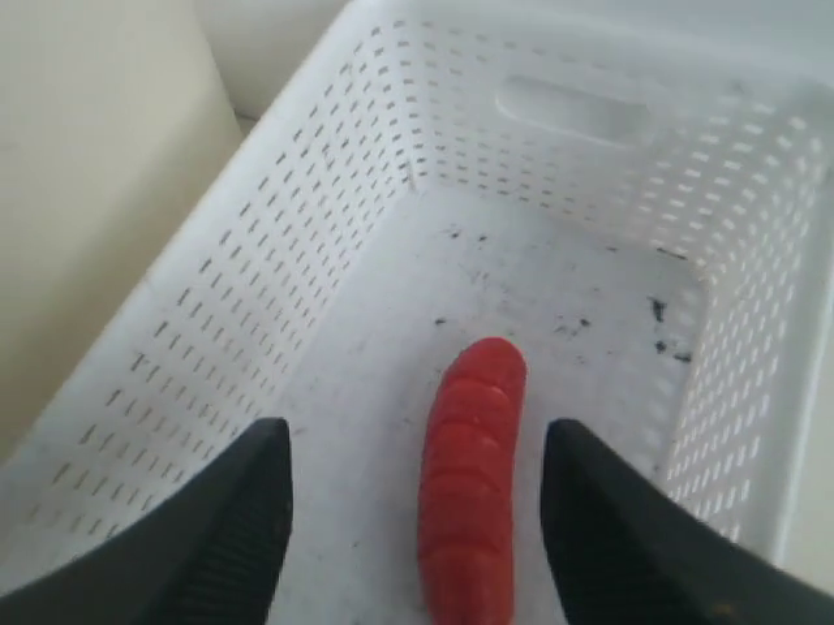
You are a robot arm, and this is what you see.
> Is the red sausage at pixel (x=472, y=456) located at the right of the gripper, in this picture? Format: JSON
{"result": true}
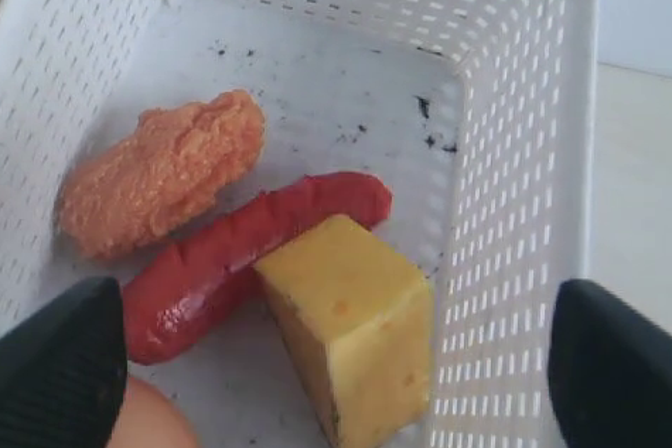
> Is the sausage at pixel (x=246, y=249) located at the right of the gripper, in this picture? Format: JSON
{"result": false}
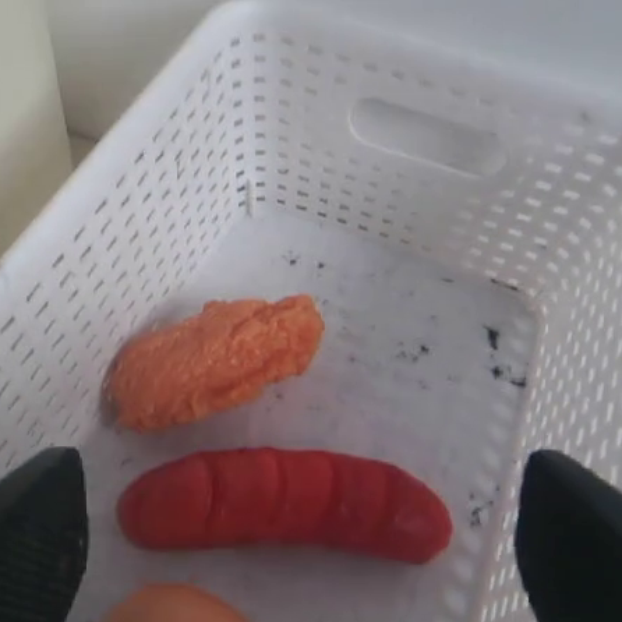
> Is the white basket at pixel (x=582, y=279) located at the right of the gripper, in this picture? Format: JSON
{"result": true}
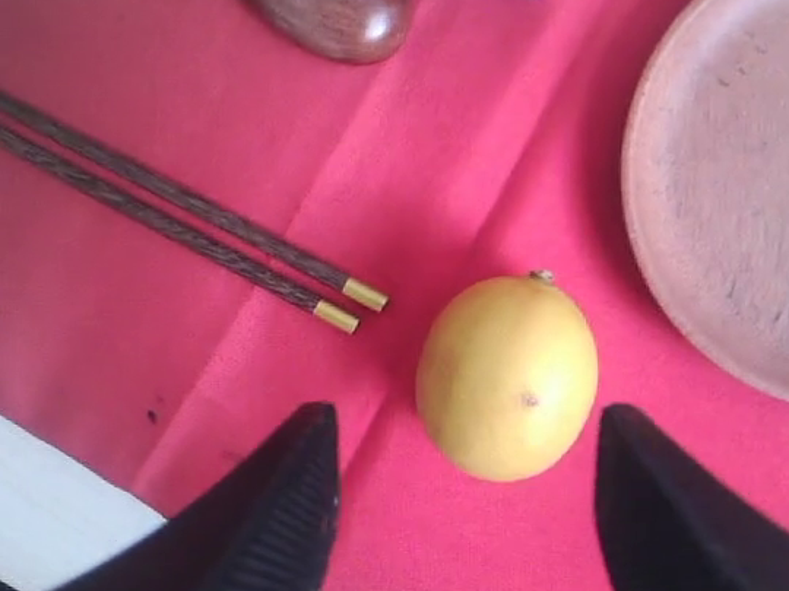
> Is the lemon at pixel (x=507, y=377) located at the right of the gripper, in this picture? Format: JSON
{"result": true}
